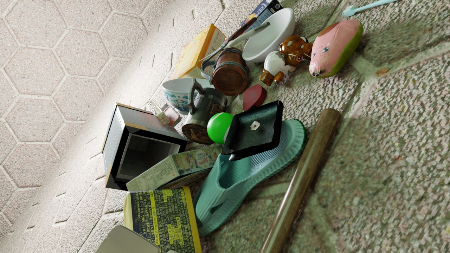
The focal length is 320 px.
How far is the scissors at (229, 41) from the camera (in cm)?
77.7
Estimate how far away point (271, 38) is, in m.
0.71
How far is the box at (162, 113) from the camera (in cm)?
83.2
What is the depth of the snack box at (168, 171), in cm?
62.0
